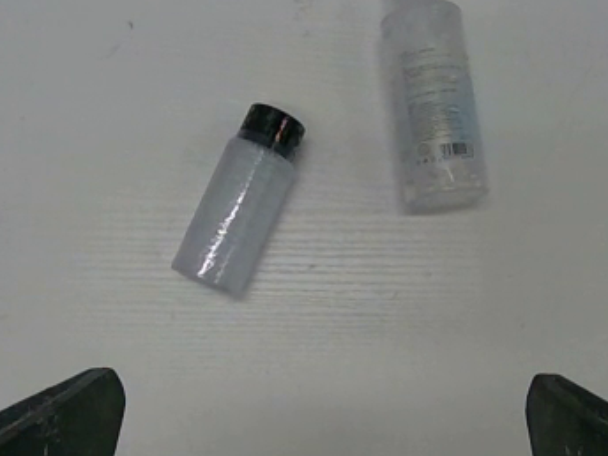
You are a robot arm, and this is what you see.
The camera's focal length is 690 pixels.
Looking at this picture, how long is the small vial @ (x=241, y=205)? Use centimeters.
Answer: 9 cm
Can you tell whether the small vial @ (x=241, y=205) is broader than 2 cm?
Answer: yes
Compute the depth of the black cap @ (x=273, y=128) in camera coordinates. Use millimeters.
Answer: 327 mm
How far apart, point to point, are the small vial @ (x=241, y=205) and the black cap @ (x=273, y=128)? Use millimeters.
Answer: 40 mm
